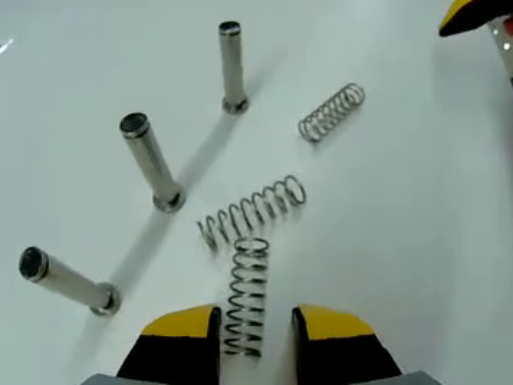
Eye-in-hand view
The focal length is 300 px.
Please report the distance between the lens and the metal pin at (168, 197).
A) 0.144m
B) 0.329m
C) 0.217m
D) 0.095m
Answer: A) 0.144m
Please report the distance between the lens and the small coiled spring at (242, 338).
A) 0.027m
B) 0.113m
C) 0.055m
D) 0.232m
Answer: B) 0.113m
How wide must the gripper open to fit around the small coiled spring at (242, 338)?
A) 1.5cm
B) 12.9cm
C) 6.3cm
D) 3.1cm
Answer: A) 1.5cm
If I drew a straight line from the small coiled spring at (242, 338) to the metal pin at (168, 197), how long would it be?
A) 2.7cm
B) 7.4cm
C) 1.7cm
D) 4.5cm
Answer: B) 7.4cm
